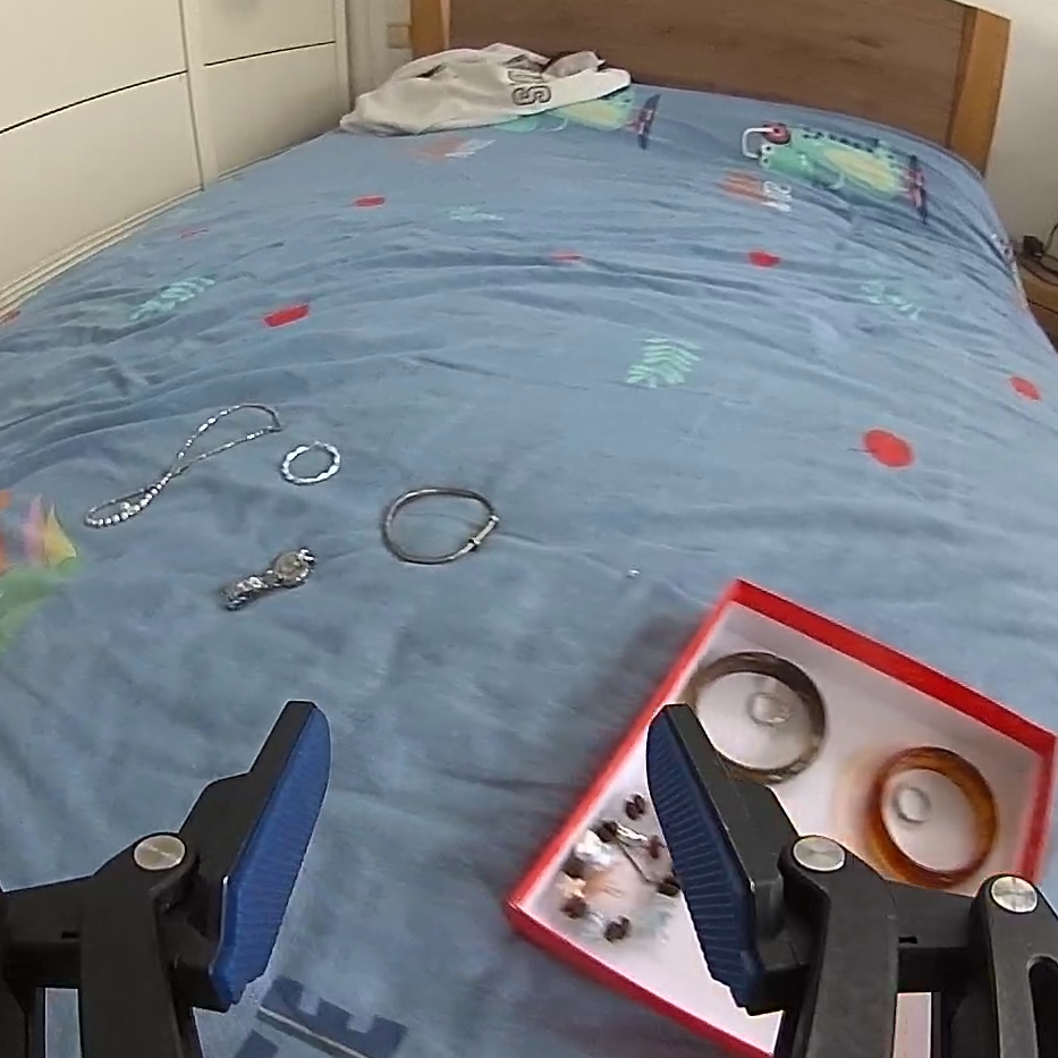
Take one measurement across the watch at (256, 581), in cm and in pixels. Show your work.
Physical span ≈ 6.1 cm
Edge pixels: (222, 595), (316, 559)
Span in pixels = √((316 − 222)² + (595 − 559)²) = 101 px
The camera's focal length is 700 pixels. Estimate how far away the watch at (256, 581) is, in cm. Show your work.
Depth = focal length × physical span ÷ span in pixels = 700 × 6.1 ÷ 101 = 42.3 cm
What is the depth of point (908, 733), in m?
0.308
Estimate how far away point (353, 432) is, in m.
0.491
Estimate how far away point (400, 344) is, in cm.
58.3
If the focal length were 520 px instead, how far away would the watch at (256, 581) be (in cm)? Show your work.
Depth = focal length × physical span ÷ span in pixels = 520 × 6.1 ÷ 101 = 31.4 cm
